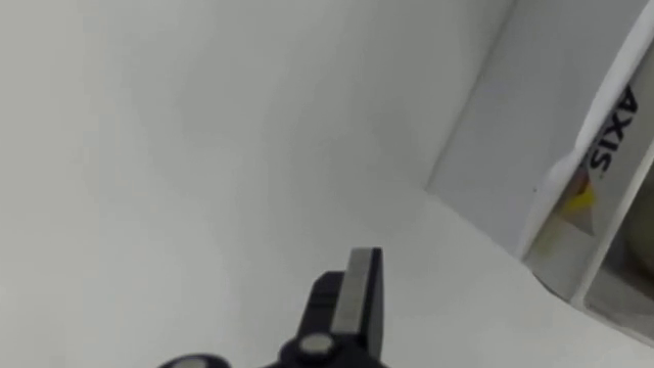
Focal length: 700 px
Pixel <534, 142> — depth?
A. 0.09 m B. 0.40 m C. 0.84 m D. 0.19 m
D.
The box at <606, 3> — depth?
A. 0.12 m B. 0.18 m
B.
Pixel <274, 145> — depth?
A. 0.24 m B. 0.44 m
A.
Pixel <186, 303> — depth?
A. 0.24 m B. 0.13 m
A.
Pixel <336, 261> — depth?
A. 0.25 m B. 0.15 m
A.
Pixel <155, 283> — depth?
A. 0.24 m B. 0.16 m
A.
